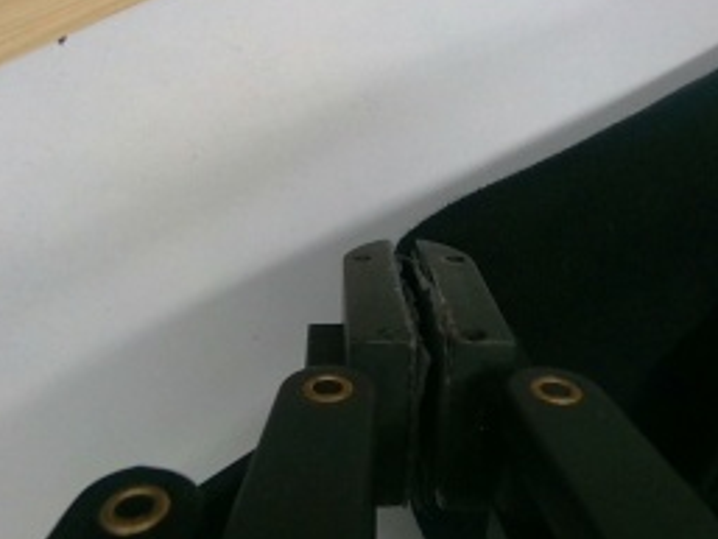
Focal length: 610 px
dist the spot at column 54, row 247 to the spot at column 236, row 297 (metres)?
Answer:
Approximately 0.058m.
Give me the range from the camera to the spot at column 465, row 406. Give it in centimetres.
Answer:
Somewhere near 8.3cm.
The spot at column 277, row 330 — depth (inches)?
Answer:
Estimated at 6.8in.
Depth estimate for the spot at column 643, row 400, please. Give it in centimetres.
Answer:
The depth is 17.4cm.
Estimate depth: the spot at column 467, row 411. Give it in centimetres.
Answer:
8.3cm or so.
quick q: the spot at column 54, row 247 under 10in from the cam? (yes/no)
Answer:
yes
